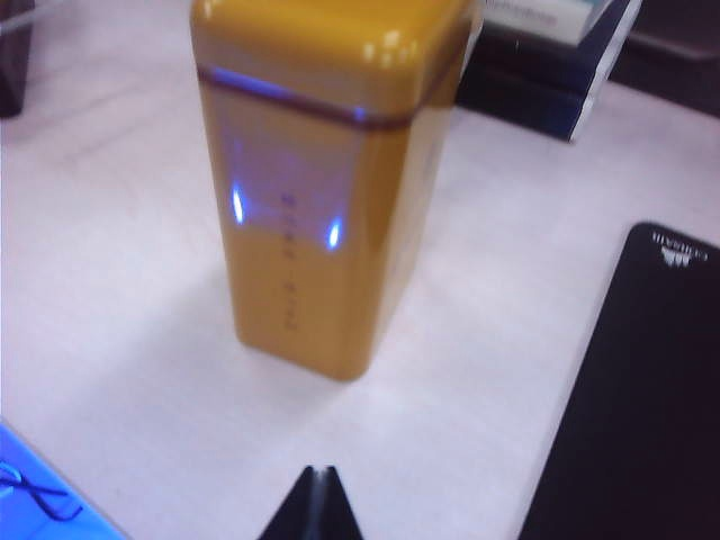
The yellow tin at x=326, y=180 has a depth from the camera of 13.4 cm.
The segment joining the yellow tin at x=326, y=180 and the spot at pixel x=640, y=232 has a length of 21.9 cm.
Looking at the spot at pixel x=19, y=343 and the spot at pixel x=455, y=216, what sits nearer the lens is the spot at pixel x=19, y=343.
